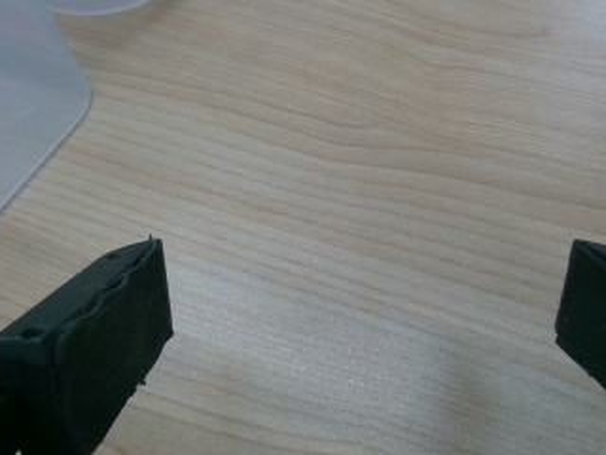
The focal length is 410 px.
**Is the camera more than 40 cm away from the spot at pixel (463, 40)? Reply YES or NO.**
NO.

